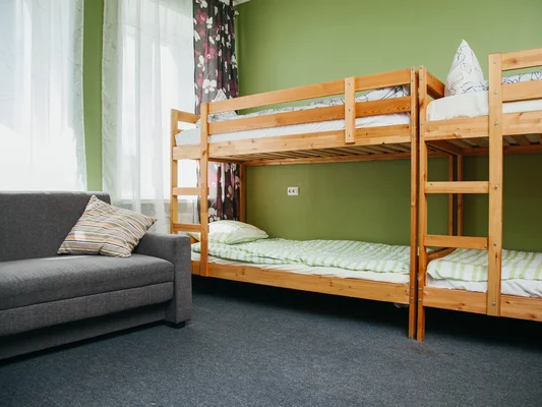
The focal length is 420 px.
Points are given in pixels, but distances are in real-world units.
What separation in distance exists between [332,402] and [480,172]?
226 cm

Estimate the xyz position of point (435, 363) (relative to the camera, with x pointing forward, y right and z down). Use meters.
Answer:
(1.98, 0.78, 0.76)

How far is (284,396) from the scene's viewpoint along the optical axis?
5.43 ft

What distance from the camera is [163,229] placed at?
371cm

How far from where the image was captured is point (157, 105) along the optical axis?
366 cm

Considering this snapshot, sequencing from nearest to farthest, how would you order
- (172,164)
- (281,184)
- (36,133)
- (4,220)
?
(4,220)
(36,133)
(172,164)
(281,184)

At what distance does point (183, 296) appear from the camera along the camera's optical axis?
101 inches

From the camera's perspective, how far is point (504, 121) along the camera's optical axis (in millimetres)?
2068

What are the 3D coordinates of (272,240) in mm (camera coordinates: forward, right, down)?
(3833, 10, 337)

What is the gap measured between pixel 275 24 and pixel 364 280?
2987 mm

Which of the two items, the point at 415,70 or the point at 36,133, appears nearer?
the point at 415,70

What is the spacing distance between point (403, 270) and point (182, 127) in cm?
250

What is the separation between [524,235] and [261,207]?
7.76 feet

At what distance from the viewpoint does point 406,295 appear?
2.36 meters

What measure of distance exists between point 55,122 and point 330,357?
249 centimetres

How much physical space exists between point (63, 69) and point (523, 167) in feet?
11.1

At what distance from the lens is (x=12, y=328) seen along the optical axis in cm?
190

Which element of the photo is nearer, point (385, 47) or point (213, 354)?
point (213, 354)

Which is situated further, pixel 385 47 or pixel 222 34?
pixel 222 34

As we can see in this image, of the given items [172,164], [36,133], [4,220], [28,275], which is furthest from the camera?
[172,164]

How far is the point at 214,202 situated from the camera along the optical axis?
4122 millimetres

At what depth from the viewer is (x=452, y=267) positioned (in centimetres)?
224

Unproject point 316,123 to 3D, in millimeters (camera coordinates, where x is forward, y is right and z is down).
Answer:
(2754, 300, -522)
